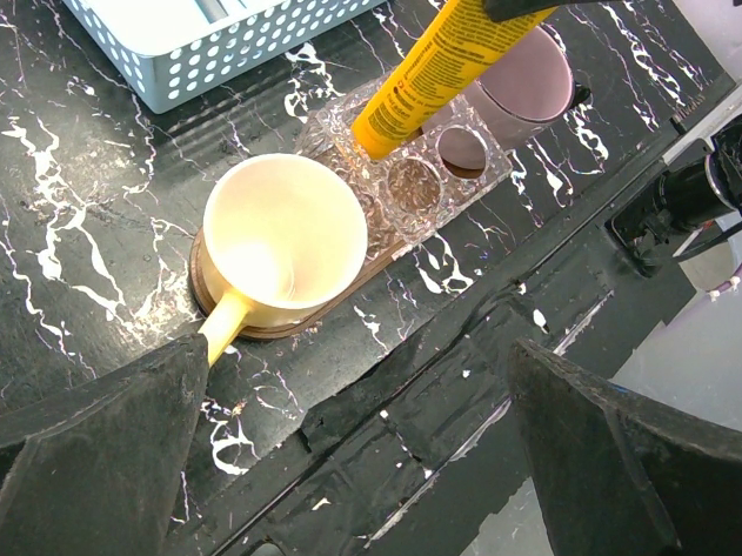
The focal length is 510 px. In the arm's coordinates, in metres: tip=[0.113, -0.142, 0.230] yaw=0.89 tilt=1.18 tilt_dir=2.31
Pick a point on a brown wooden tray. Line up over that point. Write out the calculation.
Brown wooden tray: pixel (378, 265)
Going straight down, the gripper lands at: (248, 394)
Error right in the picture ≈ 0.081 m
Error up in the picture ≈ 0.091 m
Picture right, in the arm's axes = (cos(yaw), sin(yaw)) = (cos(0.89), sin(0.89)) = (0.629, 0.777)
Picture up, in the arm's axes = (-sin(yaw), cos(yaw)) = (-0.777, 0.629)
Move = error right × picture right + error up × picture up = 0.081 × (0.629, 0.777) + 0.091 × (-0.777, 0.629) = (-0.020, 0.120) m
New position = tip + move = (0.113, -0.142) + (-0.020, 0.120) = (0.093, -0.022) m
Length of the move = √((-0.020)² + 0.120²) = 0.122 m
Lined up before moving (within 0.02 m)? 0.122 ≥ 0.02, so no
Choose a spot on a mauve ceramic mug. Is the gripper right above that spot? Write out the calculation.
Mauve ceramic mug: pixel (520, 94)
Going straight down, the gripper lands at: (248, 394)
Error right in the picture ≈ 0.189 m
Error up in the picture ≈ 0.237 m
Picture right, in the arm's axes = (cos(yaw), sin(yaw)) = (cos(0.89), sin(0.89)) = (0.629, 0.777)
Picture up, in the arm's axes = (-sin(yaw), cos(yaw)) = (-0.777, 0.629)
Move = error right × picture right + error up × picture up = 0.189 × (0.629, 0.777) + 0.237 × (-0.777, 0.629) = (-0.065, 0.296) m
New position = tip + move = (0.113, -0.142) + (-0.065, 0.296) = (0.048, 0.154) m
Length of the move = √((-0.065)² + 0.296²) = 0.303 m
Lined up (within 0.02 m)? 0.303 ≥ 0.02, so no
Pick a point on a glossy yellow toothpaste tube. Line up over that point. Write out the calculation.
Glossy yellow toothpaste tube: pixel (465, 41)
Going straight down, the gripper lands at: (248, 394)
Error right in the picture ≈ 0.053 m
Error up in the picture ≈ 0.136 m
Picture right, in the arm's axes = (cos(yaw), sin(yaw)) = (cos(0.89), sin(0.89)) = (0.629, 0.777)
Picture up, in the arm's axes = (-sin(yaw), cos(yaw)) = (-0.777, 0.629)
Move = error right × picture right + error up × picture up = 0.053 × (0.629, 0.777) + 0.136 × (-0.777, 0.629) = (-0.072, 0.127) m
New position = tip + move = (0.113, -0.142) + (-0.072, 0.127) = (0.041, -0.015) m
Length of the move = √((-0.072)² + 0.127²) = 0.146 m
Lined up before moving (within 0.02 m)? 0.146 ≥ 0.02, so no
